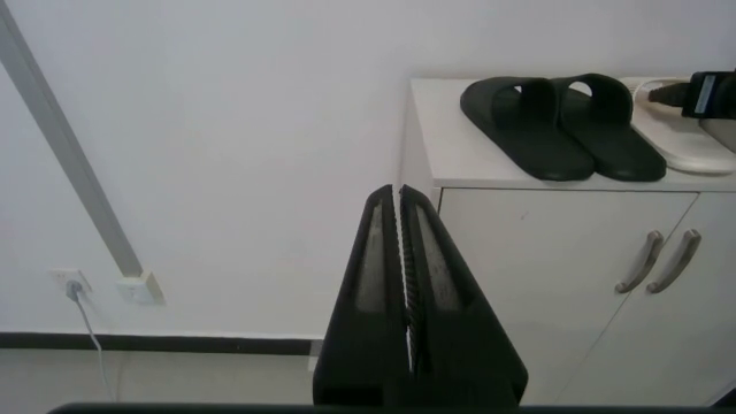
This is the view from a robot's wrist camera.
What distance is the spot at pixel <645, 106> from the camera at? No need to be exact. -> Approx. 15 inches
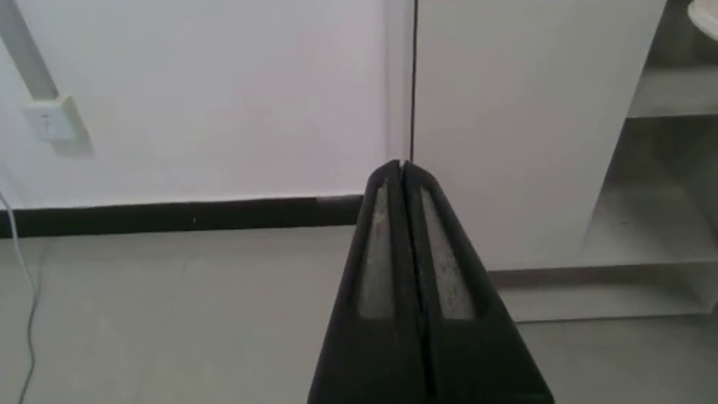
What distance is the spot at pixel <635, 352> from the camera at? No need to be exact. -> Approx. 23 inches
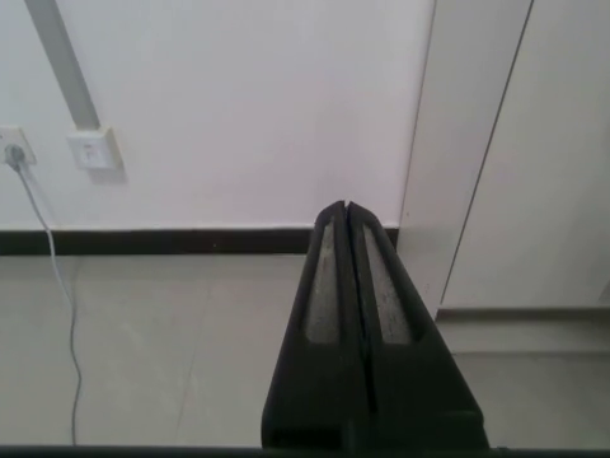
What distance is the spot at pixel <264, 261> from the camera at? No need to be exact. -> Approx. 28 inches
